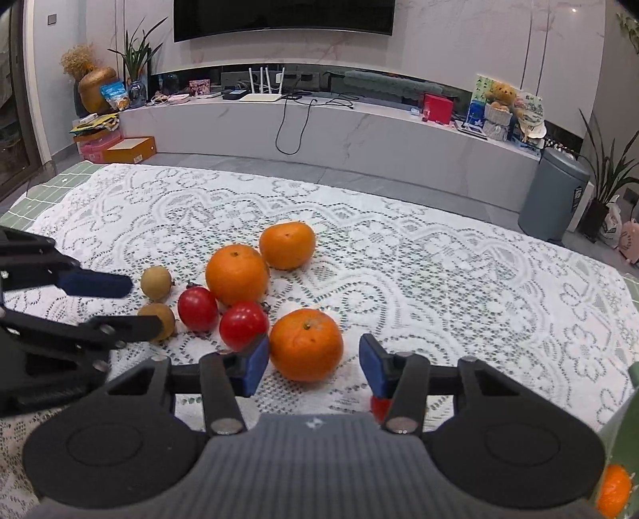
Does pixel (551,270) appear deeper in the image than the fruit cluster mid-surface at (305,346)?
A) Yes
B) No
A) Yes
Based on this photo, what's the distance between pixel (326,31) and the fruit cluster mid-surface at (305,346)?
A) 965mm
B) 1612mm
B) 1612mm
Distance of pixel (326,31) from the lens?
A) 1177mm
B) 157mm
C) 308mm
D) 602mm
A) 1177mm
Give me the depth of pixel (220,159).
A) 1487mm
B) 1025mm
A) 1487mm
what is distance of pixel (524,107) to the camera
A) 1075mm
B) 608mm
A) 1075mm
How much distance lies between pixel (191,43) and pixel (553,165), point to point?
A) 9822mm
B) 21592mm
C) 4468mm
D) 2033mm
D) 2033mm
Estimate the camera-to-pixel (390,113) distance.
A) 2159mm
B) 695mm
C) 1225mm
C) 1225mm
